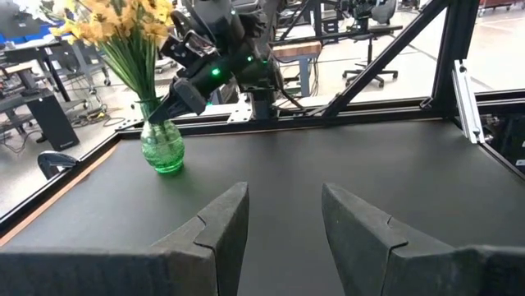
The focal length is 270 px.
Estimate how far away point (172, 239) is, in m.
0.063
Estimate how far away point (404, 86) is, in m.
2.824
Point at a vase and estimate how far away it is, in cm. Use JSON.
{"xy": [161, 139], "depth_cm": 43.8}
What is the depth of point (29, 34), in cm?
335.2
